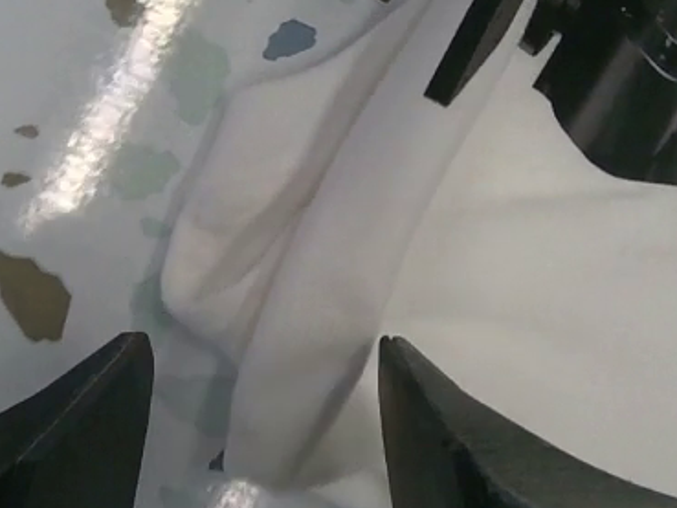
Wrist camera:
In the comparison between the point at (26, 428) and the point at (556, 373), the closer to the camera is the point at (26, 428).
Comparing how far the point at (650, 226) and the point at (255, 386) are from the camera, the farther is the point at (650, 226).
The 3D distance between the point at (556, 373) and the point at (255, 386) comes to 78 millimeters.
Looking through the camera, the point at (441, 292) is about 179 millimeters away.
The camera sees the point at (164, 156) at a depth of 175 millimeters.
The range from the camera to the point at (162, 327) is 175 millimeters.
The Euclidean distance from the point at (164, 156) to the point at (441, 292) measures 76 millimeters.
